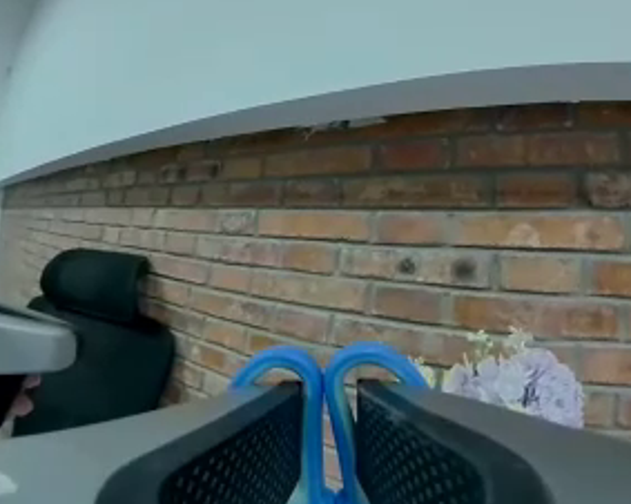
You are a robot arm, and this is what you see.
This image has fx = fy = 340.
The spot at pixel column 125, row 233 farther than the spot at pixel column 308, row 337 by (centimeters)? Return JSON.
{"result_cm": 33.0}
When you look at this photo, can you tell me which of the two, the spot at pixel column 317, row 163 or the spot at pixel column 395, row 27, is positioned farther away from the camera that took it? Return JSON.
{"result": "spot at pixel column 317, row 163"}
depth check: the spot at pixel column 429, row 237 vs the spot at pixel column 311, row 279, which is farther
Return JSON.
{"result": "spot at pixel column 311, row 279"}
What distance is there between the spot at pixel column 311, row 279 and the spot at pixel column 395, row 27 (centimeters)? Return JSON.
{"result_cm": 41.1}
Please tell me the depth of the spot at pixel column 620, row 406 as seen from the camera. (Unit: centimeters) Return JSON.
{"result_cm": 33.0}
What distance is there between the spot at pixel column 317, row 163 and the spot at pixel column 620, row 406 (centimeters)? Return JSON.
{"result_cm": 59.6}
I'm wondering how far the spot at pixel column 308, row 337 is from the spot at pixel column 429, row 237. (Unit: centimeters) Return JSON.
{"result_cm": 26.4}
